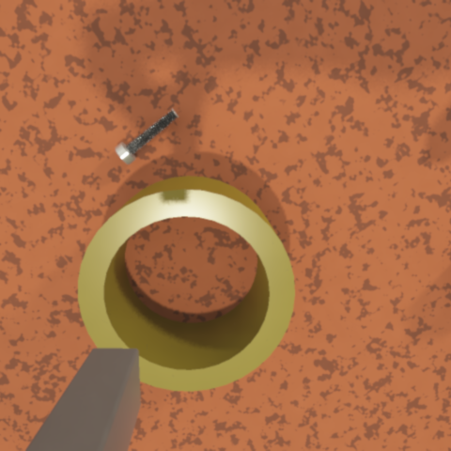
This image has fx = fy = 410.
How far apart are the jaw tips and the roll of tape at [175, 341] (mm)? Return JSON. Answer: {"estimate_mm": 147}
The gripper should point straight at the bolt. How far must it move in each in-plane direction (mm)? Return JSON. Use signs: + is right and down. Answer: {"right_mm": -69, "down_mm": -46}
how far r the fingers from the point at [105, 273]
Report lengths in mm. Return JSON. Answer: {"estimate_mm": 127}
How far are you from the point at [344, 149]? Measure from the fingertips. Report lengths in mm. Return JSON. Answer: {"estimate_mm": 157}
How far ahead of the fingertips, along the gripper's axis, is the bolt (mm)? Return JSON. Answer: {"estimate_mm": 137}
